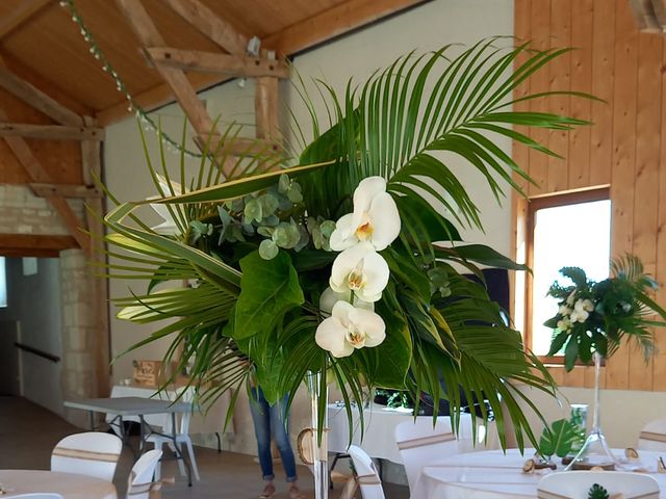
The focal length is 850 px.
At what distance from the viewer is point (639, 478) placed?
9.02 feet

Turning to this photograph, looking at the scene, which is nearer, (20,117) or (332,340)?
(332,340)

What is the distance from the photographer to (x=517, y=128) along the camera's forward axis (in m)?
5.60

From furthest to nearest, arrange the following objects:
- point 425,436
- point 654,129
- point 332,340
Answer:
point 654,129 > point 425,436 > point 332,340

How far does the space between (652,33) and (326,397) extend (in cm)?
427

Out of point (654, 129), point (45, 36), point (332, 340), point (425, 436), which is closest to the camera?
point (332, 340)

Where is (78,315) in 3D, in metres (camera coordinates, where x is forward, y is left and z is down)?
(11.05, 3.32, 0.86)

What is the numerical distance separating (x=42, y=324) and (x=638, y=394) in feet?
33.7

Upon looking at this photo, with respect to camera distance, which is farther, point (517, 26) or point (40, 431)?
point (40, 431)

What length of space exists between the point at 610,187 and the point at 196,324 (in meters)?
4.48

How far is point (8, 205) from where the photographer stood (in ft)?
34.7

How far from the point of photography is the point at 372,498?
3.30m

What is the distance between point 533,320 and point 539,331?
0.08 m

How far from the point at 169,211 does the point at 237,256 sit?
11 centimetres

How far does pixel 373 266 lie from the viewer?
2.99 ft

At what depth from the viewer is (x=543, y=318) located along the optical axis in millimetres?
5762

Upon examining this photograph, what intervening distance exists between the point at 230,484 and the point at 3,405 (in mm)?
7910

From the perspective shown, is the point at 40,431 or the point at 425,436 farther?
the point at 40,431

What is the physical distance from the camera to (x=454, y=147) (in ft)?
3.48

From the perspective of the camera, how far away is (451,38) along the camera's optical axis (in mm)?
6180

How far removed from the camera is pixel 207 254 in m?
1.04

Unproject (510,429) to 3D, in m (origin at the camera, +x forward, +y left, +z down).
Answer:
(5.50, -1.15, 1.17)

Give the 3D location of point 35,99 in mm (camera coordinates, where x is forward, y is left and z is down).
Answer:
(10484, 3674, -1860)
